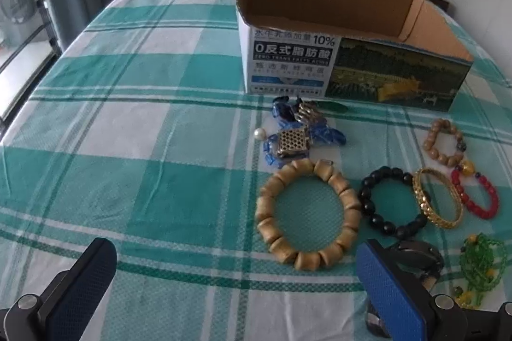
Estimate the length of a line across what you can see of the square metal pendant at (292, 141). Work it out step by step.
Real span: about 2.8 cm
Edges: (277, 144), (309, 139)
Span in the image = sqrt((309 - 277)^2 + (144 - 139)^2) = 32 px
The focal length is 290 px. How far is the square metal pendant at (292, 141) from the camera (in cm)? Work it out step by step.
Distance from the camera = focal length * real span / span in the image = 290 * 2.8 / 32 = 25.4 cm
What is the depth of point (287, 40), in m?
0.244
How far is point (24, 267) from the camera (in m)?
0.171
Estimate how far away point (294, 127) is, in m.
0.258
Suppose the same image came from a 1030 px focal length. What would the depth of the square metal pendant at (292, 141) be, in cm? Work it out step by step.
Distance from the camera = focal length * real span / span in the image = 1030 * 2.8 / 32 = 90.1 cm
